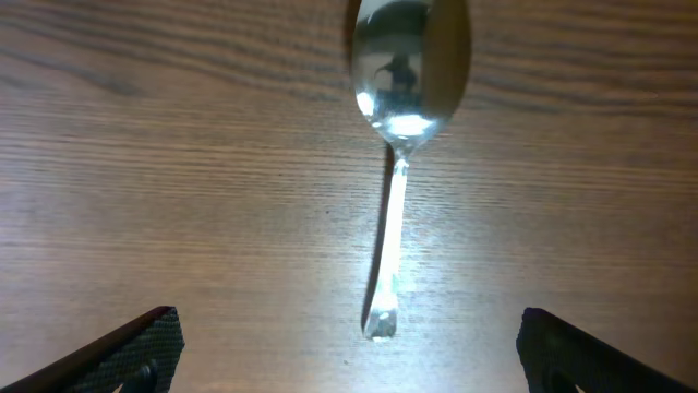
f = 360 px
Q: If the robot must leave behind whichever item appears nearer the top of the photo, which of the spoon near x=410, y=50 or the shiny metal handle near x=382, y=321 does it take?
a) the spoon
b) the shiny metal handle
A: b
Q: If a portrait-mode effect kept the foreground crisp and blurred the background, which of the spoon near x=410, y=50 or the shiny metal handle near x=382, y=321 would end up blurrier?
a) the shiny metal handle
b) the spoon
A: a
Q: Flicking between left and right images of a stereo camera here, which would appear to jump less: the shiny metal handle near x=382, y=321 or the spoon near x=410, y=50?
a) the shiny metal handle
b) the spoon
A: a
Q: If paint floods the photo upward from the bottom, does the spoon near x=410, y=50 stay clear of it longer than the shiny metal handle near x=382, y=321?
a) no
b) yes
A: b
